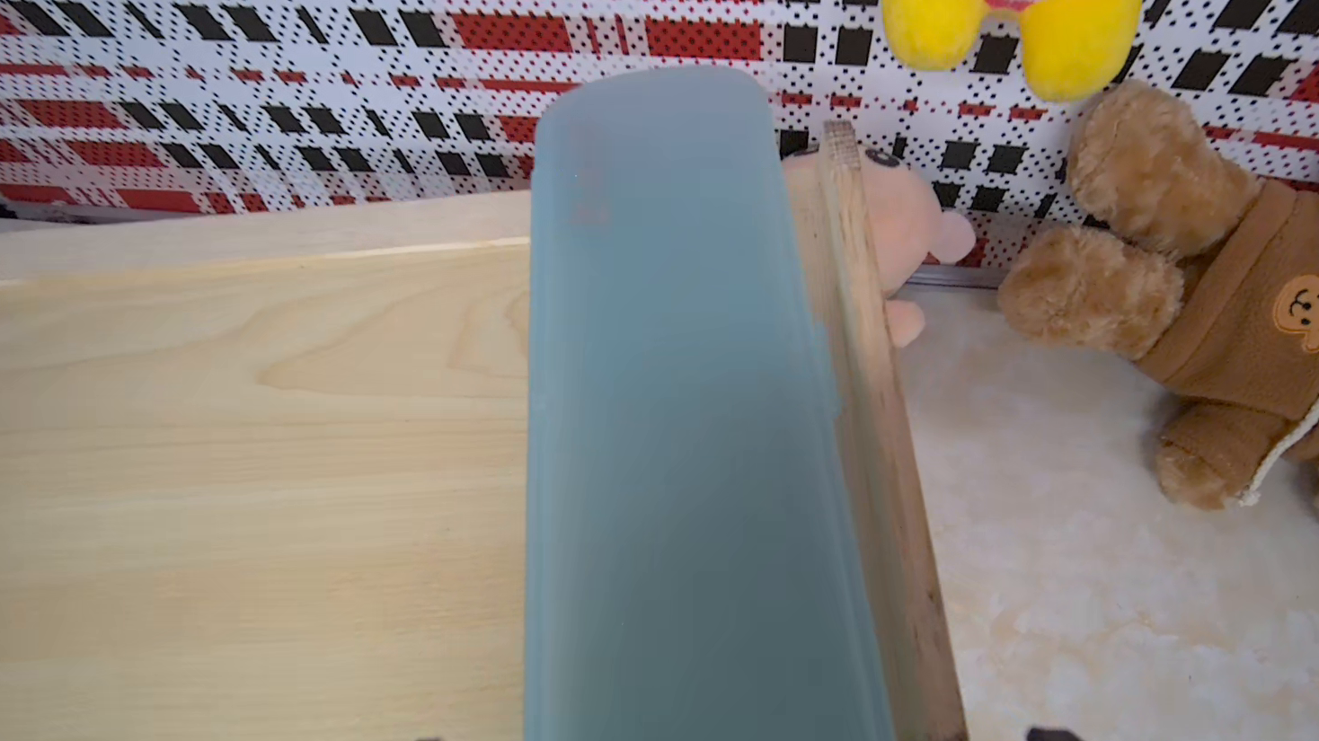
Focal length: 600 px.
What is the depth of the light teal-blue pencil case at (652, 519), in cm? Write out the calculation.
Actual size ~ 8.0 cm
Opposite edges: (527, 537), (848, 493)
Size in pixels = sqrt((848 - 527)**2 + (537 - 493)**2) = 324 px
Depth = focal length * actual size / size in pixels = 600 * 8.0 / 324 = 14.8 cm
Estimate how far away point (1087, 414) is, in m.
0.408
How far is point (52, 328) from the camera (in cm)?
19.7
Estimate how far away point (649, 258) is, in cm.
18.2
